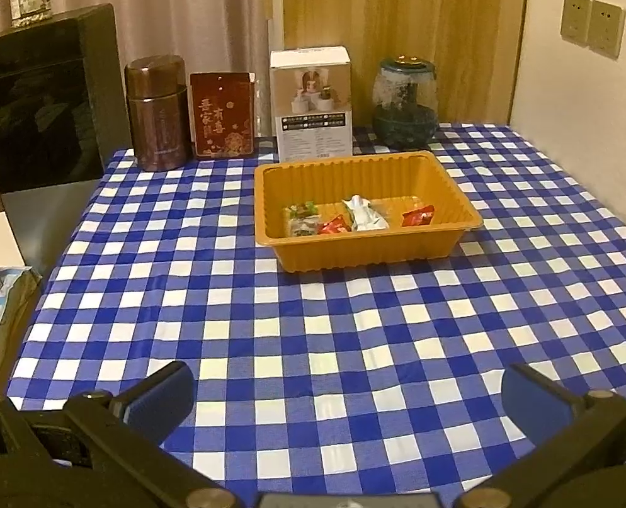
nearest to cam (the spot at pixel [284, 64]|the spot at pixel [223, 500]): the spot at pixel [223, 500]
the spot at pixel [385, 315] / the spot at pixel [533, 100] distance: 0.662 m
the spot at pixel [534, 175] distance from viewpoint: 0.789 m
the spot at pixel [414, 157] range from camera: 0.701 m
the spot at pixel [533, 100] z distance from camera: 0.883 m
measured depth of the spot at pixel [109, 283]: 0.563 m
